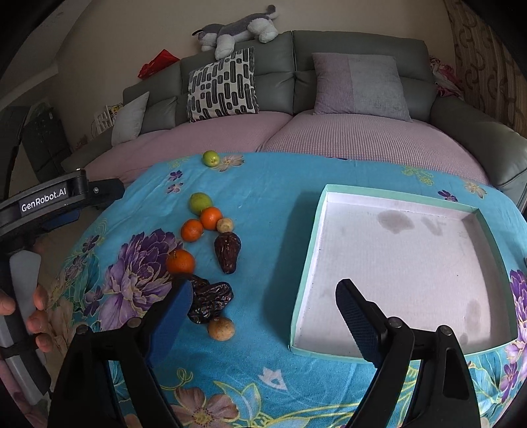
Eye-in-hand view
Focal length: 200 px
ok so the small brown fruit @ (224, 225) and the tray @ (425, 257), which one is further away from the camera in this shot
small brown fruit
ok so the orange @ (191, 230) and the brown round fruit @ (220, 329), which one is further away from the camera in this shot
orange
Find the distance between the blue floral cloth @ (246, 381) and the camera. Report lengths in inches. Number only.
5.6
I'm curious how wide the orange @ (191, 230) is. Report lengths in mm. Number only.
32
